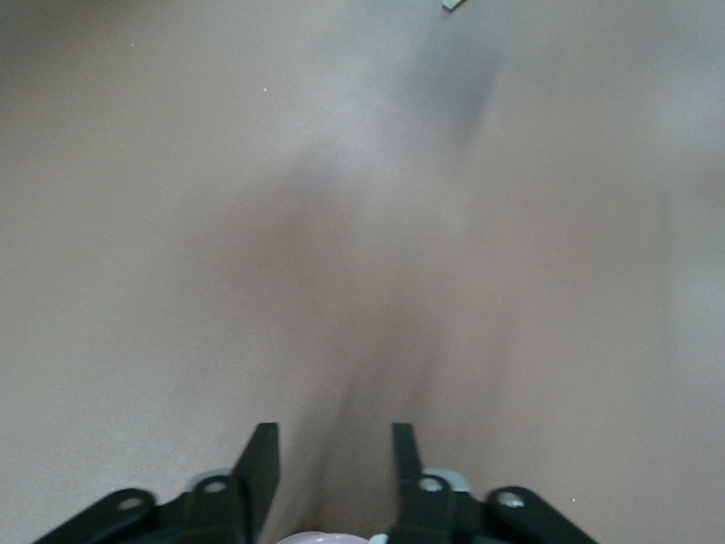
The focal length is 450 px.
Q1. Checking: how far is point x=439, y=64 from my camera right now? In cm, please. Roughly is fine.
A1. Roughly 48 centimetres

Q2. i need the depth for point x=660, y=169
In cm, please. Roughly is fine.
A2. Roughly 48 centimetres

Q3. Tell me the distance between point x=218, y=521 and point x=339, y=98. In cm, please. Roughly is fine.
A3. Roughly 40 centimetres

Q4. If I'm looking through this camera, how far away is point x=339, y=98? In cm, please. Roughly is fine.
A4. Roughly 43 centimetres

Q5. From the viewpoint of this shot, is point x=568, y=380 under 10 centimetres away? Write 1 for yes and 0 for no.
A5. 0

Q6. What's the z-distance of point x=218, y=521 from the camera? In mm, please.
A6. Roughly 98 millimetres

